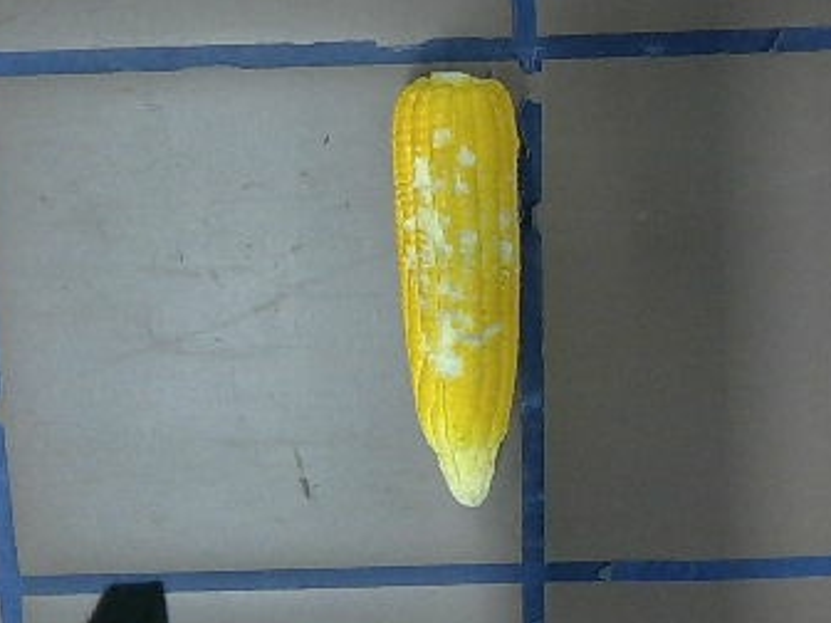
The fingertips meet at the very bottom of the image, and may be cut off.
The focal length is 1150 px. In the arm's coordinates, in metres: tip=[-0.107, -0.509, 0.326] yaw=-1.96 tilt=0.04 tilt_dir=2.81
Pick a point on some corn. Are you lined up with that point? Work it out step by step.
Corn: pixel (453, 122)
Going straight down, the gripper lands at: (455, 236)
Offset right in the picture ≈ 0.001 m
Offset up in the picture ≈ 0.043 m
Picture right, in the arm's axes = (cos(yaw), sin(yaw)) = (cos(-1.96), sin(-1.96)) = (-0.379, -0.925)
Picture up, in the arm's axes = (-sin(yaw), cos(yaw)) = (0.925, -0.379)
Move = offset right × picture right + offset up × picture up = 0.001 × (-0.379, -0.925) + 0.043 × (0.925, -0.379) = (0.039, -0.017) m
Goal = tip + move = (-0.107, -0.509) + (0.039, -0.017) = (-0.068, -0.526) m
Distance to move = √(0.039² + (-0.017)²) = 0.043 m
Lined up (within 0.02 m)? 0.043 ≥ 0.02, so no
